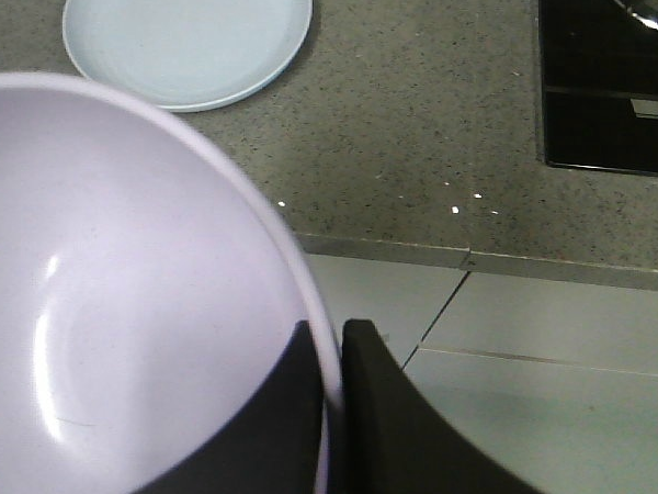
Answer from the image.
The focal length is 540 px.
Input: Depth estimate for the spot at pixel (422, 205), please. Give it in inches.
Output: ~17.2 inches
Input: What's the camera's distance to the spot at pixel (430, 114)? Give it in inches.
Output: ~18.5 inches
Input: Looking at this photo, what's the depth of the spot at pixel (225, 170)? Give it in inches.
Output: ~4.7 inches
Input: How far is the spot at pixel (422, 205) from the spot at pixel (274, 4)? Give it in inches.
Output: ~9.8 inches
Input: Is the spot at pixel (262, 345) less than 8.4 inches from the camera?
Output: yes
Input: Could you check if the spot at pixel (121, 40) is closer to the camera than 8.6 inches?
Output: no
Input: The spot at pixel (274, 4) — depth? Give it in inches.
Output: ~20.3 inches
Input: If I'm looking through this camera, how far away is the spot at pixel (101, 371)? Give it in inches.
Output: ~6.4 inches
